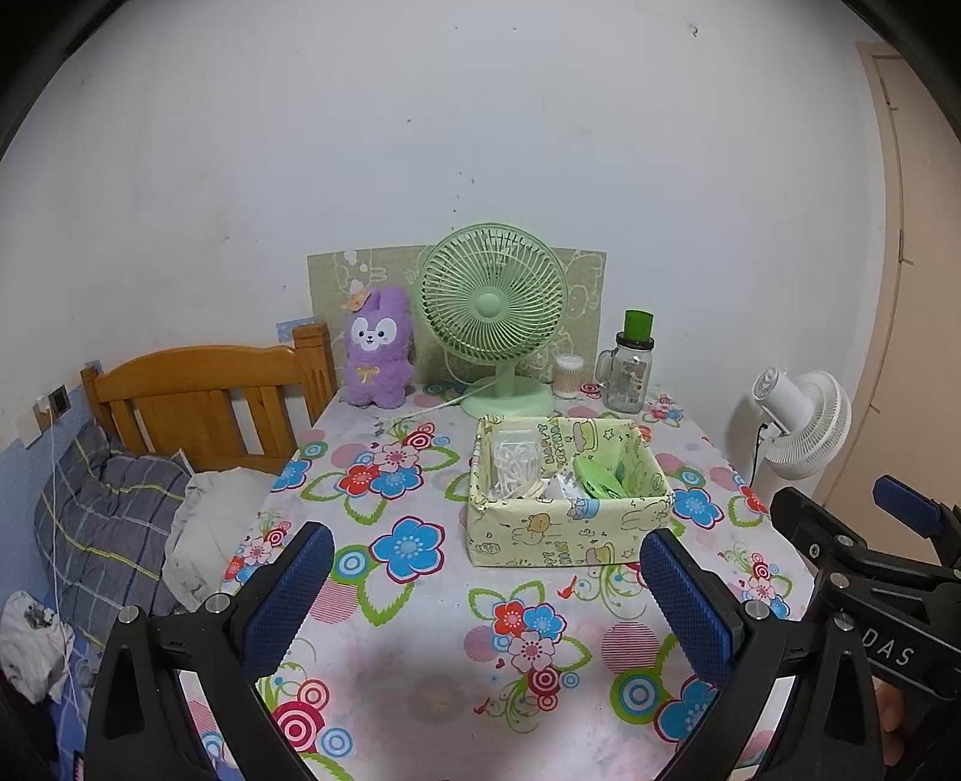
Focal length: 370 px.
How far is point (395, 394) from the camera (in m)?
0.67
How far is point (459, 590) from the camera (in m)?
0.34
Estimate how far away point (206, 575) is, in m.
0.40
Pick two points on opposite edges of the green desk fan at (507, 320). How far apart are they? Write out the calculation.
True span: about 20.0 cm
Edge pixels: (424, 320), (560, 320)
Span in pixels = 560 - 424 = 136 px
